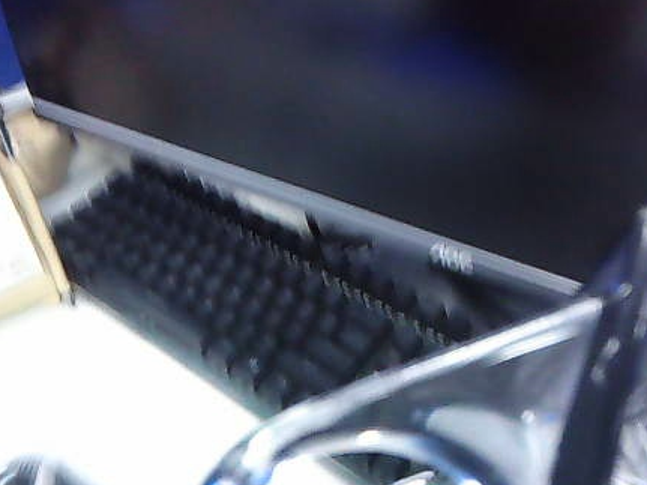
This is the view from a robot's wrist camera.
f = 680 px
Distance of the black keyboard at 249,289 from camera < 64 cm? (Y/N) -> Y
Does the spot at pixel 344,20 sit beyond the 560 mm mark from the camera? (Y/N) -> N
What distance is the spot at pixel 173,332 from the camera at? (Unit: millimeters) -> 483 mm
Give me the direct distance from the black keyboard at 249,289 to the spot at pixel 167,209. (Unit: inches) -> 4.5 in
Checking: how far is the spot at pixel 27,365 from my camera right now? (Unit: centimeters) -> 49.8 cm
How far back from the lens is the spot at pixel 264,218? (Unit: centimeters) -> 55.2 cm
